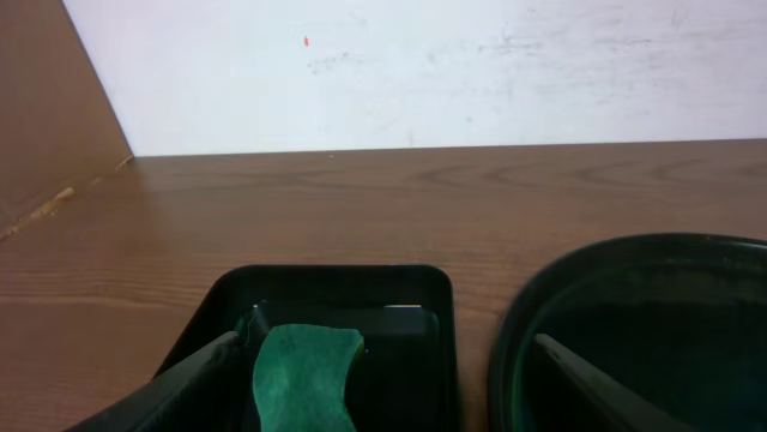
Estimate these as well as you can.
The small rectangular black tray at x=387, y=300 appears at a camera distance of 32.7 cm.
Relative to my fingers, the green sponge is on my left.
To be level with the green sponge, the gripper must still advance 12.1 cm.
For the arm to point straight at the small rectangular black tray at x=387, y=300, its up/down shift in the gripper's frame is 13.5 cm down.
